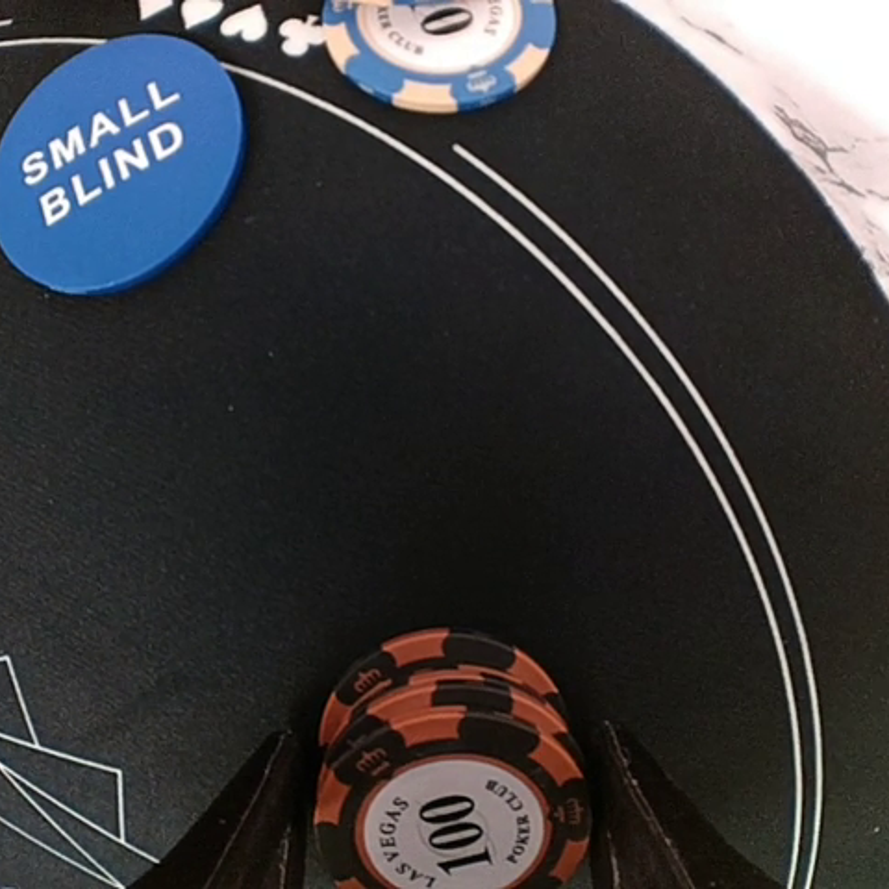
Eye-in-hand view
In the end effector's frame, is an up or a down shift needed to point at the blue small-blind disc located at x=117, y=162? Shift up.
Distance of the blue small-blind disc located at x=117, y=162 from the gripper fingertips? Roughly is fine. 11 cm from the fingertips.
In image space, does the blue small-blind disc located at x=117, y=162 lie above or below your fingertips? The blue small-blind disc located at x=117, y=162 appears above the fingertips in the photo.
